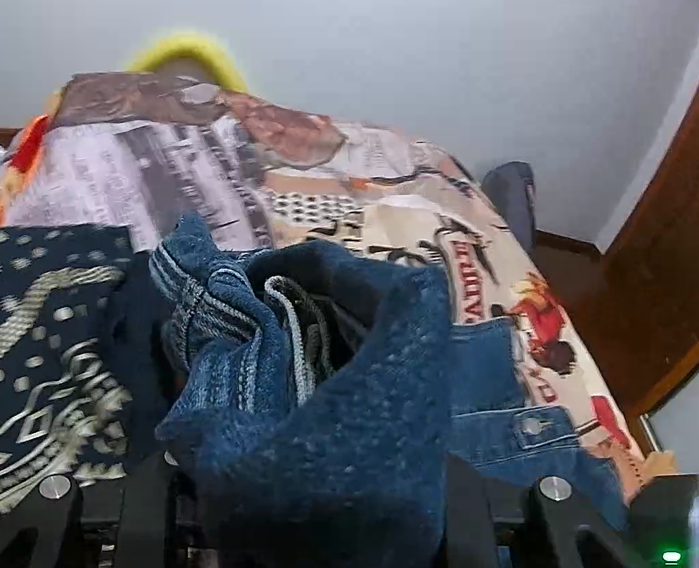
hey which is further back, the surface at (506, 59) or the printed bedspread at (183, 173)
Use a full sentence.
Of the surface at (506, 59) and the printed bedspread at (183, 173), the one with the larger depth is the surface at (506, 59).

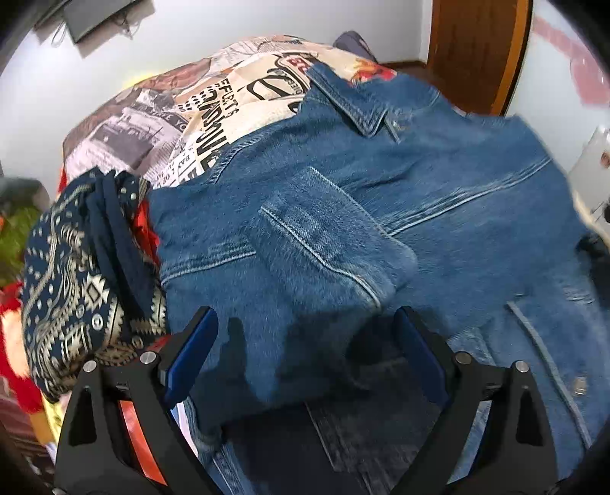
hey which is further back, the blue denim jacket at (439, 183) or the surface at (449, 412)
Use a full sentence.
Of the blue denim jacket at (439, 183) and the surface at (449, 412), the one with the larger depth is the blue denim jacket at (439, 183).

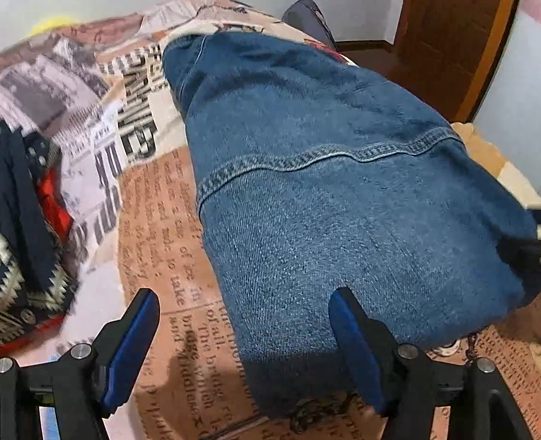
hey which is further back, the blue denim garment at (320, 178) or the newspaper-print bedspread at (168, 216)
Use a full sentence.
Of the blue denim garment at (320, 178) and the newspaper-print bedspread at (168, 216), the one with the larger depth is the newspaper-print bedspread.

